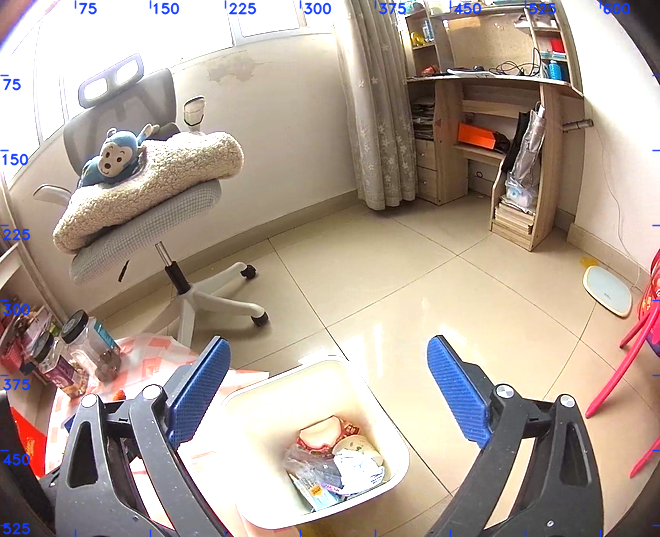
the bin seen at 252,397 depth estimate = 35.0 cm.
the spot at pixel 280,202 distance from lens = 133.1 cm.
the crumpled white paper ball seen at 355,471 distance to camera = 35.0 cm.
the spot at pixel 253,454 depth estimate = 32.6 cm.
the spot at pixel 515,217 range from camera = 86.1 cm.
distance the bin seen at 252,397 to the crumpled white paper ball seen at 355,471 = 23.4 cm.
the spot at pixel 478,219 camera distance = 112.4 cm.
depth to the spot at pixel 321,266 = 105.9 cm.
